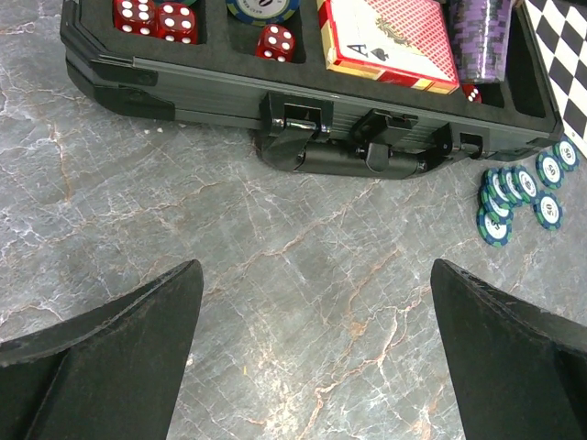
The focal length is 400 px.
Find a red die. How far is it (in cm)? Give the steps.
Location: (276, 40)
Edge pixels: (259, 39), (293, 46)
Span in pixels = √((293 - 259)² + (46 - 39)²) = 35 px
True span ≈ 1.8 cm
Distance = focal length × true span / span in pixels = 400 × 1.8 / 35 = 20.6 cm
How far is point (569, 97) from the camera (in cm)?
44.6
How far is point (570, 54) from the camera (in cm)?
47.0
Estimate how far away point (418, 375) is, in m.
0.275
